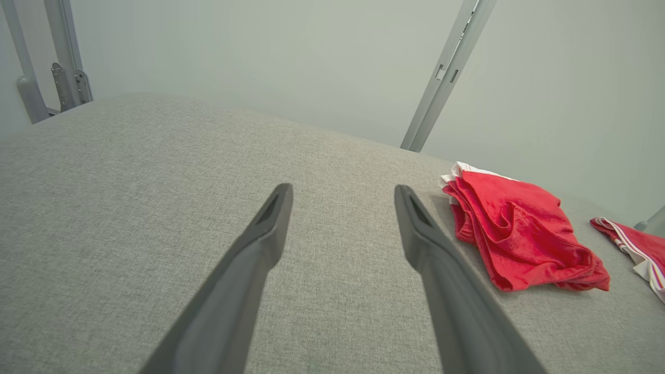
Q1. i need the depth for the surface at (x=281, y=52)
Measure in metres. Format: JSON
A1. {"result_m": 0.671}

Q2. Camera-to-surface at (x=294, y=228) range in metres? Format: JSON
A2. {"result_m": 0.242}

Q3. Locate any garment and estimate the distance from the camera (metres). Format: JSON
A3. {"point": [520, 234], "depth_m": 0.257}

